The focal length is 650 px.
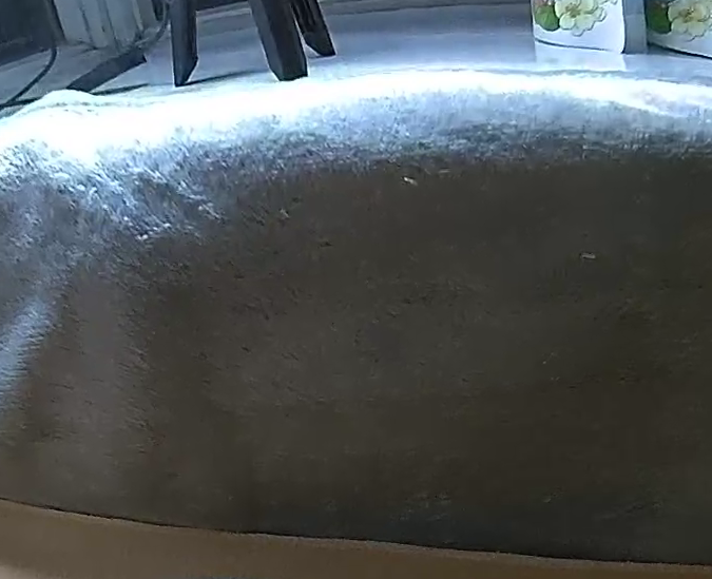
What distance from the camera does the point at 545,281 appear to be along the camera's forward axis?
0.188 meters

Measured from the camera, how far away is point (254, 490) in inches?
9.62

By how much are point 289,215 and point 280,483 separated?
4.25 inches

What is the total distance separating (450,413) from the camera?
216mm

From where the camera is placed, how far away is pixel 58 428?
23.9 cm

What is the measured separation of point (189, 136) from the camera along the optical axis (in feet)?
0.649

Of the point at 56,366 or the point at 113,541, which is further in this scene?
the point at 113,541

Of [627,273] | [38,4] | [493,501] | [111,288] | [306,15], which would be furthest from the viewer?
[38,4]

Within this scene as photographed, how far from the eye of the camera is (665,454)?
0.206 metres

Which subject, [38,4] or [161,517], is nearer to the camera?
[161,517]

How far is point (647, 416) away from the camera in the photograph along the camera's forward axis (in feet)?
0.661

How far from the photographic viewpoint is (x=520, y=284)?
0.626 feet

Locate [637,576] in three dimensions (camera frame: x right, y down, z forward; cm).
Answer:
(12.0, 10.6, 22.7)

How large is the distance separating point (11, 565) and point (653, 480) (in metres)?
0.295

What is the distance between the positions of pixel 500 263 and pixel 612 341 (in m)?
0.044

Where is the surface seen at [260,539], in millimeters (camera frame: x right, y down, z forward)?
(-38, 104, 256)

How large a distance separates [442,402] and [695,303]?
91mm

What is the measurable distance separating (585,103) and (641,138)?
0.018 m

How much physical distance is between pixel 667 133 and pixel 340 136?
9.5 cm

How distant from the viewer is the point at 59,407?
9.20 inches

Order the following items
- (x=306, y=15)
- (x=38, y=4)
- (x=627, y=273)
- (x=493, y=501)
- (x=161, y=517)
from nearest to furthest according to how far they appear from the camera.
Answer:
(x=627, y=273) < (x=493, y=501) < (x=161, y=517) < (x=306, y=15) < (x=38, y=4)

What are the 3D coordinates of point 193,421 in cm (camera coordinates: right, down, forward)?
(-5.9, 4.8, 22.9)

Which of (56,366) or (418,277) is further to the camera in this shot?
(56,366)
